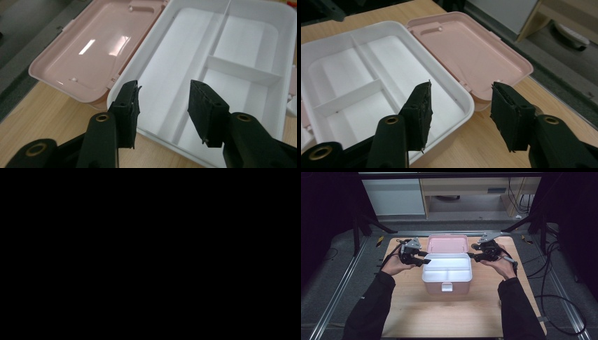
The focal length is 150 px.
Give the depth of the tray near (182, 52) relative to the camera. (Unit: m) A rough figure will do. 0.21 m from the camera.
How far off is point (126, 68) from whoever took this picture? (Unit: m) A rough figure will do. I'd estimate 0.18 m.
Compute the depth of point (109, 150) in camera coordinates. (Unit: m) A rough figure will do. Approximately 0.05 m.
I'd like the distance from the camera to the lid near (97, 49). (Unit: m) A rough figure will do. Close to 0.26 m.
What is the depth value of point (272, 98)? (Unit: m) A rough figure will do. 0.16 m from the camera.
Estimate the camera's range to point (185, 9). (Unit: m) A rough figure will do. 0.25 m or so.
From the camera, how far is point (96, 73)? (Unit: m) A rough figure will do. I'd estimate 0.23 m.
